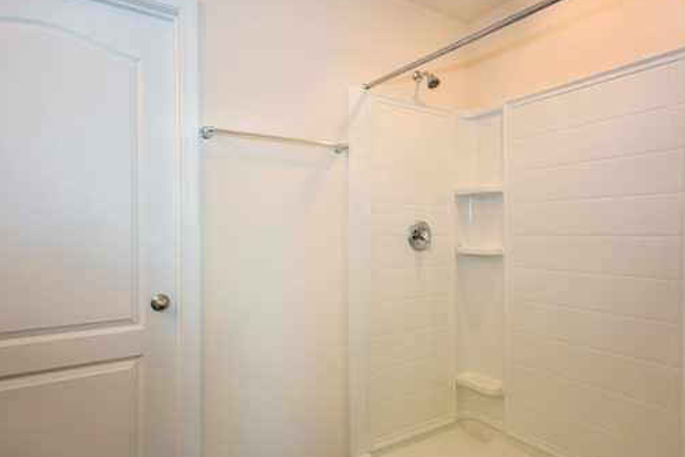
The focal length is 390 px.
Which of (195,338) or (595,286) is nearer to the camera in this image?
(195,338)

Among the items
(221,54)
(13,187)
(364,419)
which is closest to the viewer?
(13,187)

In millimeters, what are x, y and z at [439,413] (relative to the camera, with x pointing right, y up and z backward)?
(538, -1034, -2106)

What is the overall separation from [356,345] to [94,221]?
3.94 ft

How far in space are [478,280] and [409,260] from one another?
455 mm

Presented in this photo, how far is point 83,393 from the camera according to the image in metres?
1.27

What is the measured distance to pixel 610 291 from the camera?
1.67 m

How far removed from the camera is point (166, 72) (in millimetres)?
1461

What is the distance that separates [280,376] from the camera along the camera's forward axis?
1.63 m

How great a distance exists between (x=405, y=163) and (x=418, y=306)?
75 centimetres

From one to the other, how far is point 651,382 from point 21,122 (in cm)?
244

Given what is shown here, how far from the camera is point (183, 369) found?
1.40 meters

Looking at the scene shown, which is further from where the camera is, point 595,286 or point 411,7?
point 411,7

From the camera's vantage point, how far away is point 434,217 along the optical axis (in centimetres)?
213

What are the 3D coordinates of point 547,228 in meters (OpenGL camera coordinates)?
(0.97, -0.01, -1.89)

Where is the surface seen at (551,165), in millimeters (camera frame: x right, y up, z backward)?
(979, 290, -1893)

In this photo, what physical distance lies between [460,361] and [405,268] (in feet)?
2.27

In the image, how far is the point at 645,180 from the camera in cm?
159

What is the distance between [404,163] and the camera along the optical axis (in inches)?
79.6

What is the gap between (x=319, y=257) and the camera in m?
1.76

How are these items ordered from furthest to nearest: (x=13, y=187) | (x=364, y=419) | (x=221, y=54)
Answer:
(x=364, y=419) → (x=221, y=54) → (x=13, y=187)

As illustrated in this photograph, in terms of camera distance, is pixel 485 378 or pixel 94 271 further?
pixel 485 378

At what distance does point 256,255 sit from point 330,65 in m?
0.94
